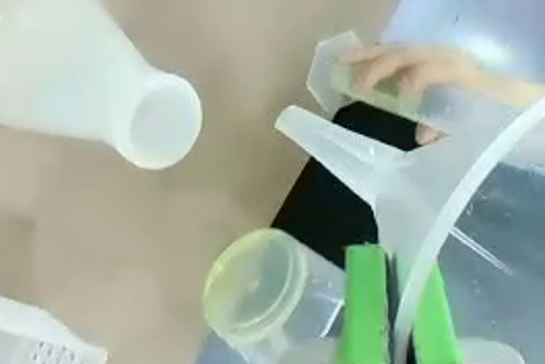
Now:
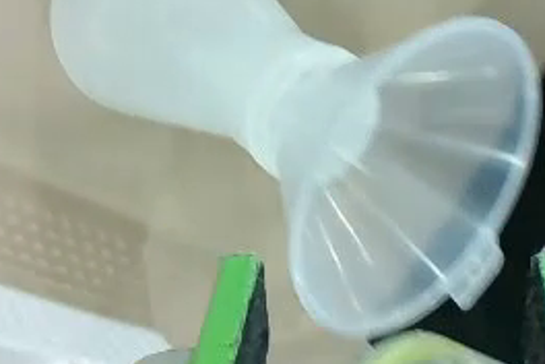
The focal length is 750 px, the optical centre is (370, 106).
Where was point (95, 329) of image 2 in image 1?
[1, 302]
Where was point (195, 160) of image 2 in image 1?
[71, 164]
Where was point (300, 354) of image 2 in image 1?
[163, 327]
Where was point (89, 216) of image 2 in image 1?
out of view
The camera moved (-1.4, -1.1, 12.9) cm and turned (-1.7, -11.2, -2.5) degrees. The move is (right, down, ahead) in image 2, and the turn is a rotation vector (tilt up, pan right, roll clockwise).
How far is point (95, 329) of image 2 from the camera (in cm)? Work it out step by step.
Same point in image 1: (1, 302)
Lens distortion: too large to triangulate
Depth ~ 39.0 cm
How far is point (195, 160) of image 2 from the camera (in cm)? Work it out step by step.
Same point in image 1: (71, 164)
Lens distortion: too large to triangulate
Depth ~ 41.9 cm
